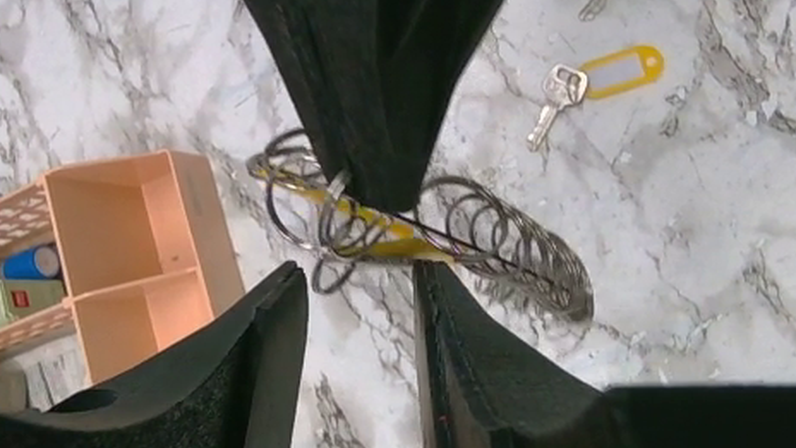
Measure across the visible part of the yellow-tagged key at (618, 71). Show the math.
Real size ≈ 4.2 cm
Opposite edges: (590, 81), (663, 58)
Size in pixels = sqrt((663 - 590)^2 + (81 - 58)^2) = 77 px
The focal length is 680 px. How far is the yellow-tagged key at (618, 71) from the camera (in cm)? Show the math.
Distance from the camera = focal length * real size / size in pixels = 680 * 4.2 / 77 = 37.1 cm
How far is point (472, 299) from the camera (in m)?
0.117
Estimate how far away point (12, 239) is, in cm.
51.5
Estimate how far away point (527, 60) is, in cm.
40.5
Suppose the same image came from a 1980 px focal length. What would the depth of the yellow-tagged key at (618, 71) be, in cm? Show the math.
Distance from the camera = focal length * real size / size in pixels = 1980 * 4.2 / 77 = 108.0 cm
